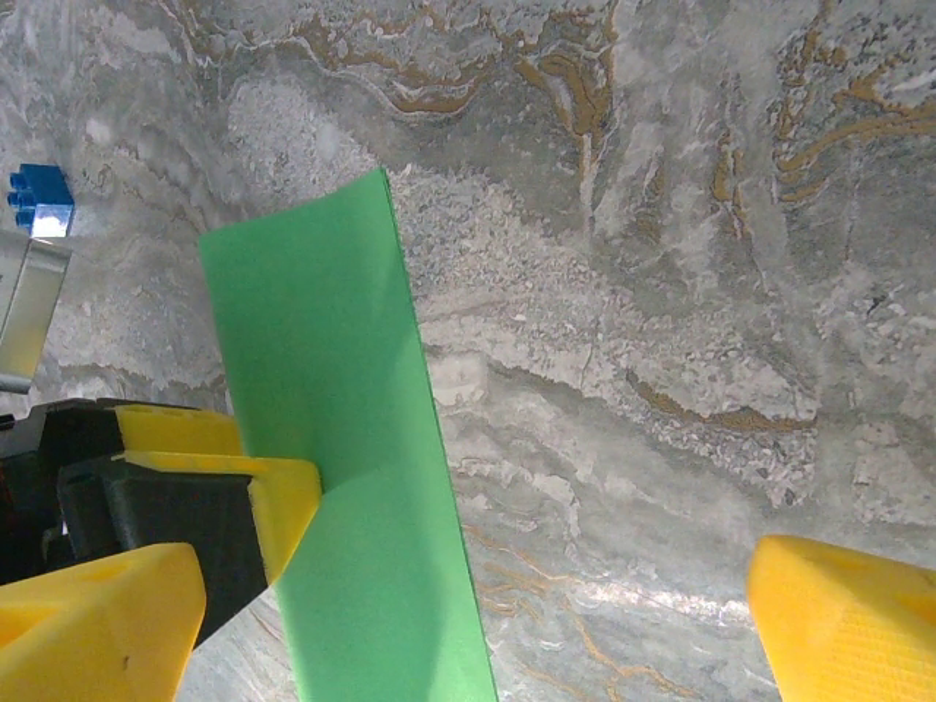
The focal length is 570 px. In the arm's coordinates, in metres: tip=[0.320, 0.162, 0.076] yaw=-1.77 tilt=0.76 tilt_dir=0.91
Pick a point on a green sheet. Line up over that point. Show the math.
Green sheet: at (307, 281)
Going straight down, the gripper lands at: (636, 469)
Gap right in the image ≈ -0.121 m
Gap up in the image ≈ 0.047 m
Image right, in the arm's axes = (cos(yaw), sin(yaw)) = (cos(-1.77), sin(-1.77)) = (-0.198, -0.980)
Image up, in the arm's axes = (-sin(yaw), cos(yaw)) = (0.980, -0.198)
Move = gap right × image right + gap up × image up = -0.121 × (-0.198, -0.980) + 0.047 × (0.980, -0.198) = (0.070, 0.109) m
Target = tip + move = (0.320, 0.162) + (0.070, 0.109) = (0.390, 0.271) m
Length of the move = √(0.070² + 0.109²) = 0.130 m
Lined up already (within 0.02 m)? 0.130 ≥ 0.02, so no
